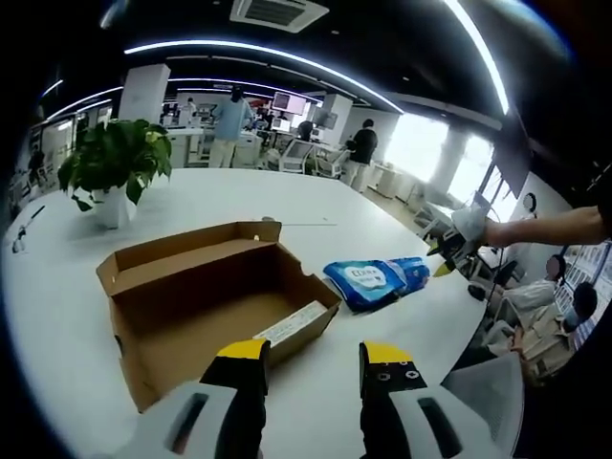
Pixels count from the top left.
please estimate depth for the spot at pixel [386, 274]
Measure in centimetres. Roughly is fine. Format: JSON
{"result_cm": 46}
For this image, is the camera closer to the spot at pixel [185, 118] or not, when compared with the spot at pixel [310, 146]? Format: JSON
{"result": false}
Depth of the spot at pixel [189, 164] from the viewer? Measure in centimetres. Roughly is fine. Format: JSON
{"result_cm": 257}
